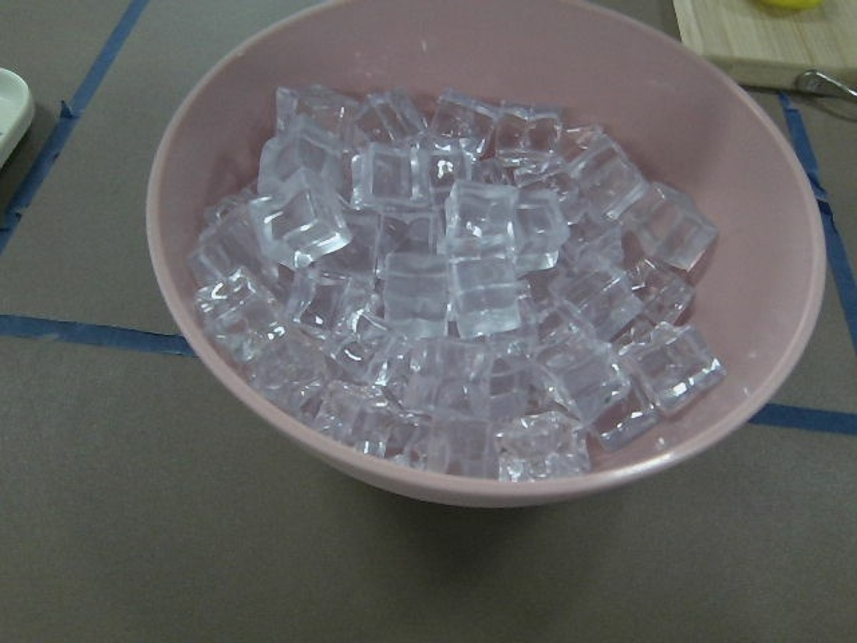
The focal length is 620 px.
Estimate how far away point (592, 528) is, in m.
0.232
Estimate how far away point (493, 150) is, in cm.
25.5
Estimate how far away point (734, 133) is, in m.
0.220
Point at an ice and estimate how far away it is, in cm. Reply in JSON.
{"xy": [299, 221], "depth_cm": 20.3}
